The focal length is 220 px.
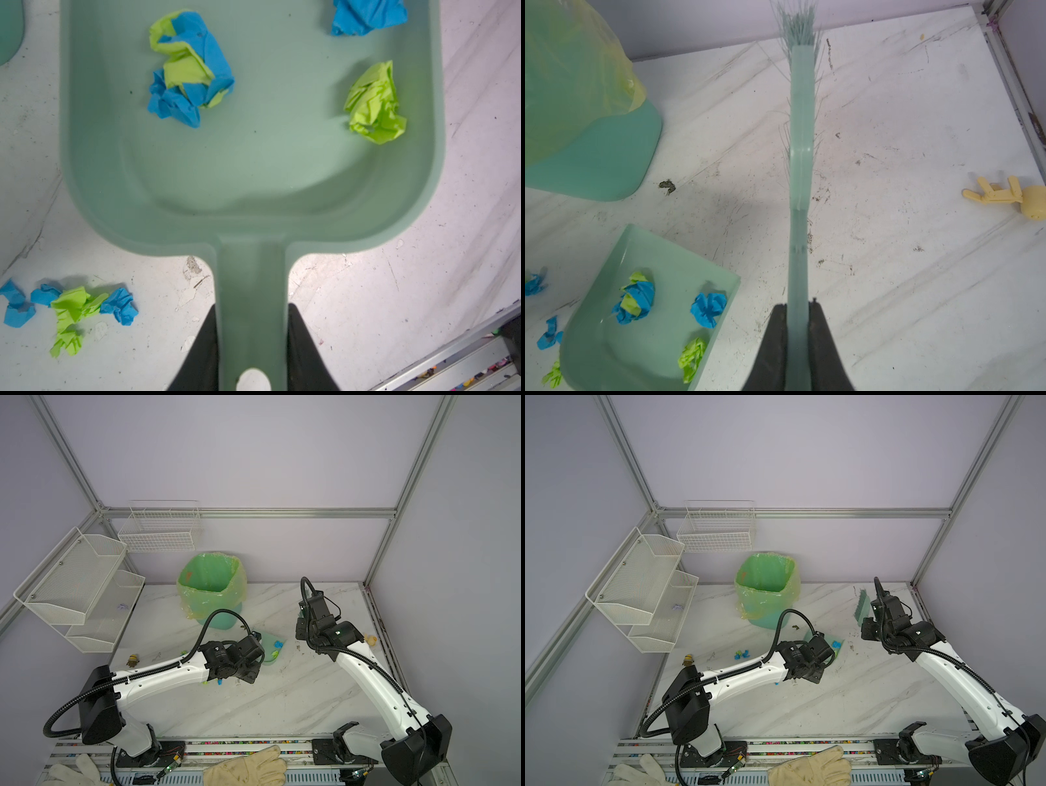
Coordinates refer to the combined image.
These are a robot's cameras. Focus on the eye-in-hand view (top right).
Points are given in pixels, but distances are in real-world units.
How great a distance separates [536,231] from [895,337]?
0.60 meters

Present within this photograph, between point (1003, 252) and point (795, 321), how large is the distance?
35.8 cm

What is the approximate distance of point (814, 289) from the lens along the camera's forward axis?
1.017 ft

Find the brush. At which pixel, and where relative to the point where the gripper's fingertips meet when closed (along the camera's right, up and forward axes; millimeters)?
[800,135], offset (3, 71, -7)

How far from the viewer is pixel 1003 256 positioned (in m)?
0.28

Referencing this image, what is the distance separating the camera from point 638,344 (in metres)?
0.23

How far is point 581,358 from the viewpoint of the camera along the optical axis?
216 mm

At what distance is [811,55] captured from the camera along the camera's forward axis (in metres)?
0.09

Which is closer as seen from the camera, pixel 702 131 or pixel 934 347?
pixel 934 347

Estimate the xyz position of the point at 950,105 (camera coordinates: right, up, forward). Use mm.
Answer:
(274, 140, 348)

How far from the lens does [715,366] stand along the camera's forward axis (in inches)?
12.02

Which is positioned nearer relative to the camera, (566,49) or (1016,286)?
(566,49)

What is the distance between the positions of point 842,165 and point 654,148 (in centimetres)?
33.4

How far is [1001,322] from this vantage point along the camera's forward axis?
0.27m

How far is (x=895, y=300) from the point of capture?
29.1cm

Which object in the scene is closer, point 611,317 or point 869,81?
point 611,317

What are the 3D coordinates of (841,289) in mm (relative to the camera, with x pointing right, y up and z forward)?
(79, -121, 305)

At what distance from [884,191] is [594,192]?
437 mm
